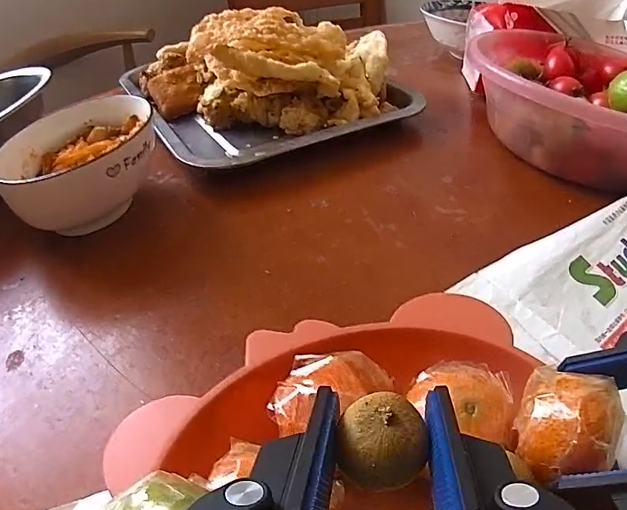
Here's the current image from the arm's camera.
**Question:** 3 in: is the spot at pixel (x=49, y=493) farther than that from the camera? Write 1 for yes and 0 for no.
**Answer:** 1

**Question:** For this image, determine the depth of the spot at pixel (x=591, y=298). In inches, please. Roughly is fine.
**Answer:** 9 in

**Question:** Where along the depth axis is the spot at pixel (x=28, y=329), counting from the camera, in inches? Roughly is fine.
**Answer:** 9 in

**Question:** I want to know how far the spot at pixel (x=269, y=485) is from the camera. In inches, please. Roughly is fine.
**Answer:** 3 in

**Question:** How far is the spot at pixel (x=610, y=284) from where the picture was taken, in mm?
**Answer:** 224 mm

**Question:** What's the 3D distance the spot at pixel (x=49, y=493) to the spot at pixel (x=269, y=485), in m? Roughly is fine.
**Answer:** 0.13 m

